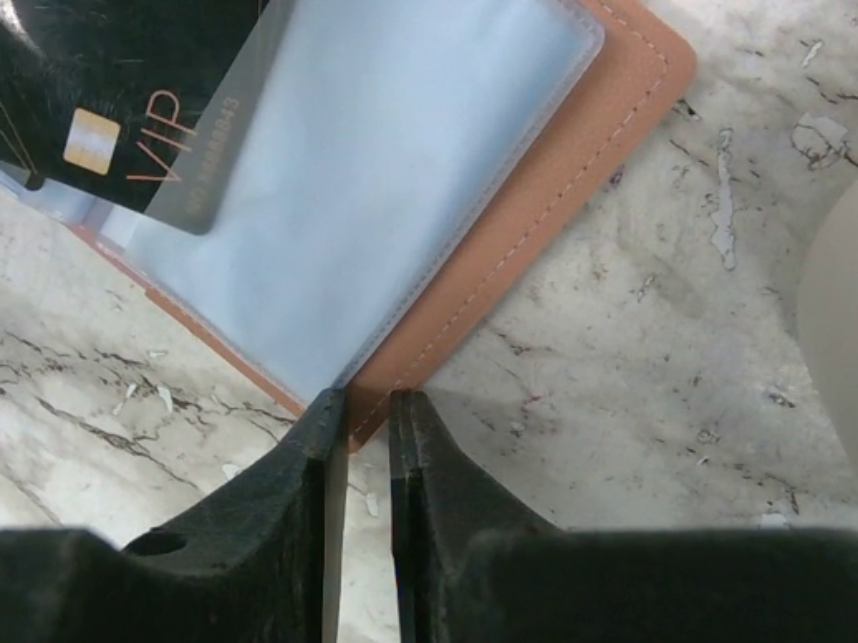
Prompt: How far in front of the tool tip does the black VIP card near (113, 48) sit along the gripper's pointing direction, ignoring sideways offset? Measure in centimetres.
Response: Approx. 3.9 centimetres.

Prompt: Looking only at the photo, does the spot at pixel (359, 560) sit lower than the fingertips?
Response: Yes.

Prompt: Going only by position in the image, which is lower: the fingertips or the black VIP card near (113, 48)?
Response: In the image, the fingertips appear lower than the black VIP card near (113, 48).

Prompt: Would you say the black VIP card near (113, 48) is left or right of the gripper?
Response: Left, no doubt.

